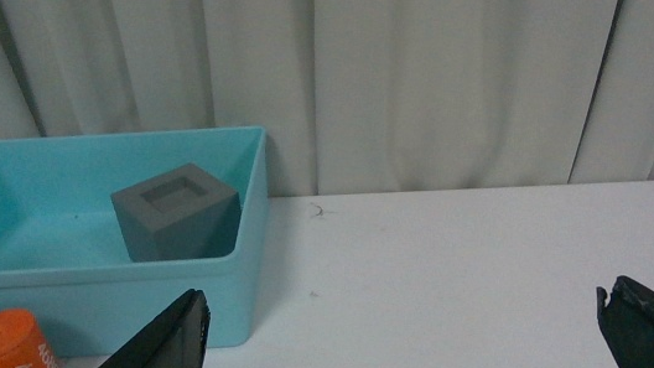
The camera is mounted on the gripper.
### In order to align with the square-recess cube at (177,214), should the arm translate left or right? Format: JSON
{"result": "left"}

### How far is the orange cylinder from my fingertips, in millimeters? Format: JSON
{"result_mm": 331}

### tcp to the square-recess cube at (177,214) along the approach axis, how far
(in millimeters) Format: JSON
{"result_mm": 294}

